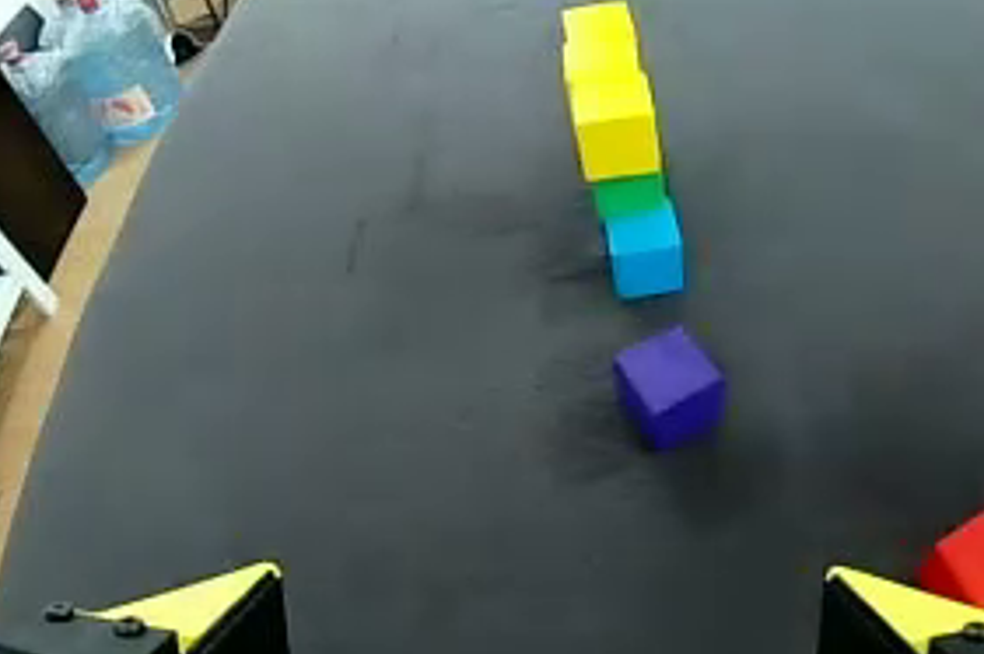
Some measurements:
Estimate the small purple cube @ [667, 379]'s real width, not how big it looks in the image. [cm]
3.6
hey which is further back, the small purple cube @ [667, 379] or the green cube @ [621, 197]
green cube
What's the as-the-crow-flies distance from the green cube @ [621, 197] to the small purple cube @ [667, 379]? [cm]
8.6
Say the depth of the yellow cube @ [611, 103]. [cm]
27.7
